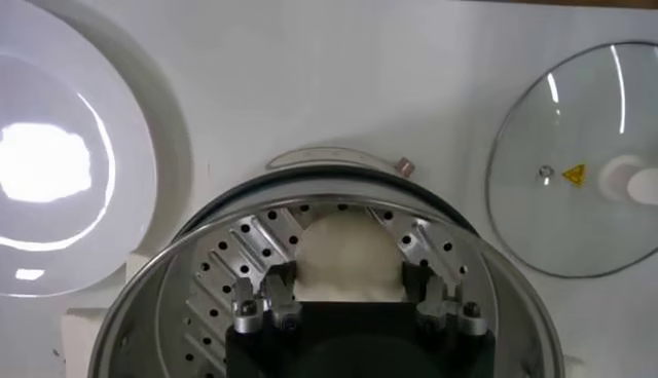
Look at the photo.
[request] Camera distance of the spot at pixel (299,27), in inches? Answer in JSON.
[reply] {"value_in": 14}
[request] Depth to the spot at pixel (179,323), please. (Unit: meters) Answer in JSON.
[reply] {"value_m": 0.27}
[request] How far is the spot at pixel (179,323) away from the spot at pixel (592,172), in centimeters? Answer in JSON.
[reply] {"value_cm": 48}
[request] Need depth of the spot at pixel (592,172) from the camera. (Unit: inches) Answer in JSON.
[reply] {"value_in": 16}
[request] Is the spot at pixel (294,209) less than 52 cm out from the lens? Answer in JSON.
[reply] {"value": true}
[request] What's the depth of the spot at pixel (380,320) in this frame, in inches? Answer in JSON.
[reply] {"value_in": 6}
